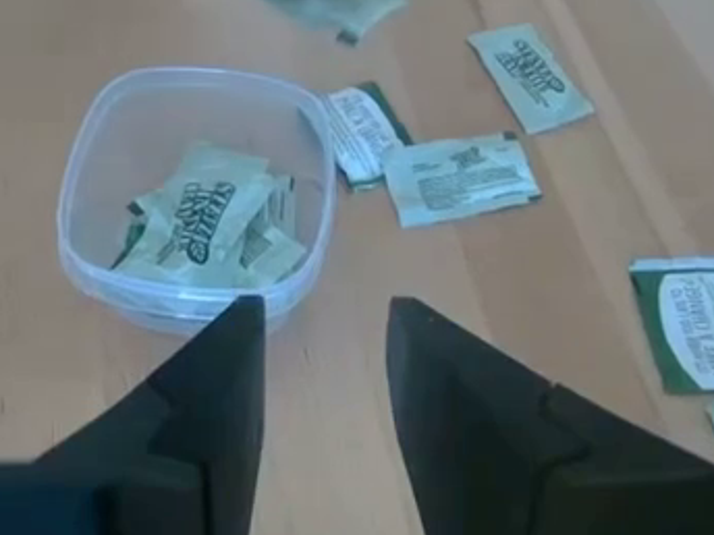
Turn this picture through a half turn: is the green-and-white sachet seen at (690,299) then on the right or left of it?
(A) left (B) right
(A)
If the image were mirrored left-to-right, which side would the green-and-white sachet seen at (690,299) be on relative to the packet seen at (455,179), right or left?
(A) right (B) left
(B)
